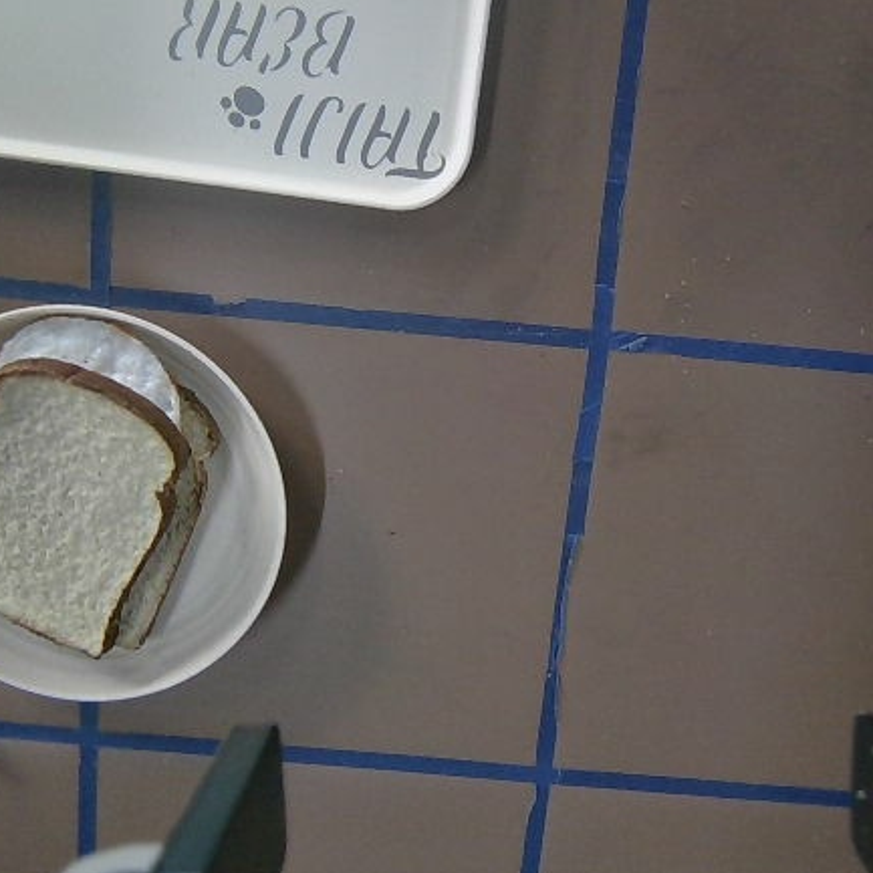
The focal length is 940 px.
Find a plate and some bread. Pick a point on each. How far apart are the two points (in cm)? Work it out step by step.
Plate: at (246, 523), depth: about 46.7 cm
Bread: at (45, 492), depth: about 43.1 cm
Offset across the image: about 8.5 cm
Depth offset = 46.7 - 43.1 = 3.6 cm
Straight-line distance = sqrt(offset across the image^2 + depth offset^2) = sqrt(8.5^2 + 3.6^2) = 9.2 cm
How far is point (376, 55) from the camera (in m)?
0.432
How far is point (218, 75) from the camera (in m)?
0.433
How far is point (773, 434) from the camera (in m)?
0.467
